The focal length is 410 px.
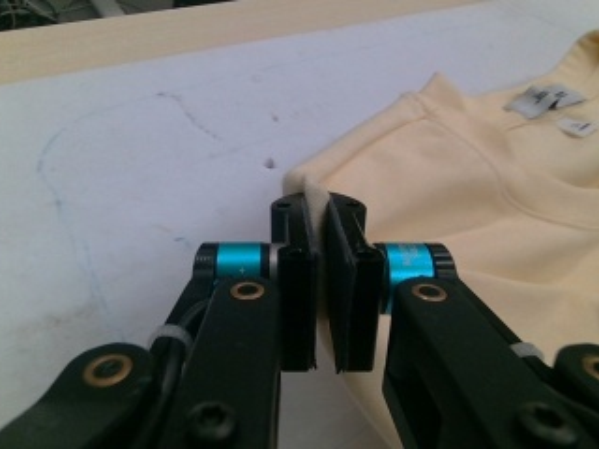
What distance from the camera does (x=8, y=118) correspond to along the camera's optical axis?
0.176 meters

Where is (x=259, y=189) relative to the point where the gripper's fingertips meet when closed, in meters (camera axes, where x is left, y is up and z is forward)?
(0.023, 0.018, 0.073)

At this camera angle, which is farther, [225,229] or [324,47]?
[324,47]

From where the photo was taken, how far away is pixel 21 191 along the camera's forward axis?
157 mm

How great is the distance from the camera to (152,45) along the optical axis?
0.806 feet

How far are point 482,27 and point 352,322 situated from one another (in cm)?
32.6

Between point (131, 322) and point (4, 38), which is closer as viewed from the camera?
point (131, 322)

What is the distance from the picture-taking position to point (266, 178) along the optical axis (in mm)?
189

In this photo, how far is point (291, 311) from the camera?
0.085 metres

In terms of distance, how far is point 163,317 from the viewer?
0.142m

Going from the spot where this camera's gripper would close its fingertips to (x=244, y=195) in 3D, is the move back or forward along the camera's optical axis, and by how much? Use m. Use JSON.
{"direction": "forward", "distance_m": 0.069}

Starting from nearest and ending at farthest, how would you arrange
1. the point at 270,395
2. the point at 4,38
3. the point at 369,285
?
the point at 270,395 < the point at 369,285 < the point at 4,38

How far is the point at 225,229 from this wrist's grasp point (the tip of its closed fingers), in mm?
67

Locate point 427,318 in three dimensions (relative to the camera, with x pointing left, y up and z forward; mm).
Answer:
(-21, -16, 68)

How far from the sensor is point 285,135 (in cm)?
20.8

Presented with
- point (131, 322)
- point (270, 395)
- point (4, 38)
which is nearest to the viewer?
point (270, 395)

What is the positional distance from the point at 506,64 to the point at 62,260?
31.0 cm

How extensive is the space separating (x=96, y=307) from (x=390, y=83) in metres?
0.208

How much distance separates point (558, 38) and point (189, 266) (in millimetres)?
361

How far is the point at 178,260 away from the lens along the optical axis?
0.512ft

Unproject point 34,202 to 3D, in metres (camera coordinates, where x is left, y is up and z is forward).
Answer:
(0.106, 0.009, 0.156)

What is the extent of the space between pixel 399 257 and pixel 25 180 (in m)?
0.154

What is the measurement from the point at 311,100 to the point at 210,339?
19.0 centimetres

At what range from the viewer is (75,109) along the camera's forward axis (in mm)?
188

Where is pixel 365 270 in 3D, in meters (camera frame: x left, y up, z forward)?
(-0.013, -0.009, 0.082)

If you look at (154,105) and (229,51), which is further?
(229,51)

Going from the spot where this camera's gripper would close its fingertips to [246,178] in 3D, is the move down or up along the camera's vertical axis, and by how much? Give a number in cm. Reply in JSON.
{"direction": "up", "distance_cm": 2.3}
